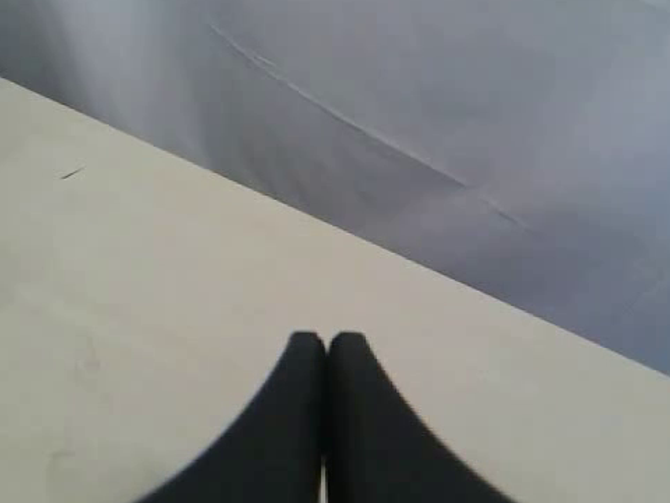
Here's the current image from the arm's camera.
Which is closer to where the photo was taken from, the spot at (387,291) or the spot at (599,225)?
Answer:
spot at (387,291)
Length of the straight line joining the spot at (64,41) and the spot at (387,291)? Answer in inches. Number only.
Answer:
26
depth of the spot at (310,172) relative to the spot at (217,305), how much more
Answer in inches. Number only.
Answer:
18
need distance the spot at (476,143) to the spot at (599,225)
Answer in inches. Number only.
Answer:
7
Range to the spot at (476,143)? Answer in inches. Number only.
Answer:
32
